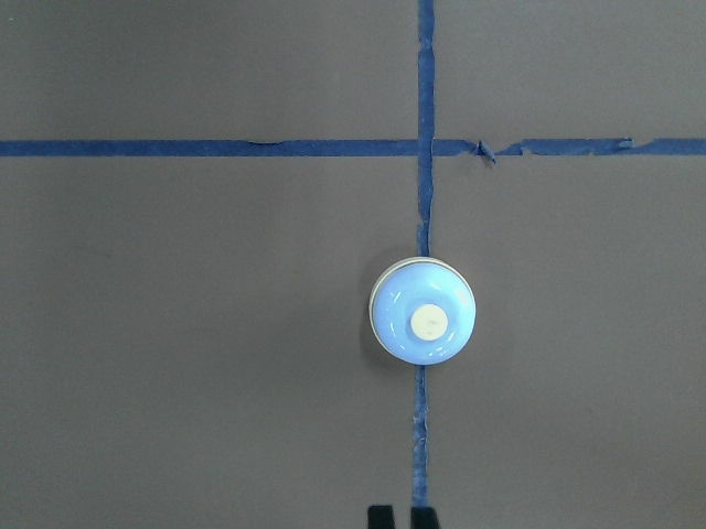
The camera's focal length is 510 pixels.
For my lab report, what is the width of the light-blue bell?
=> ~60 millimeters
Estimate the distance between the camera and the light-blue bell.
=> ~282 millimeters
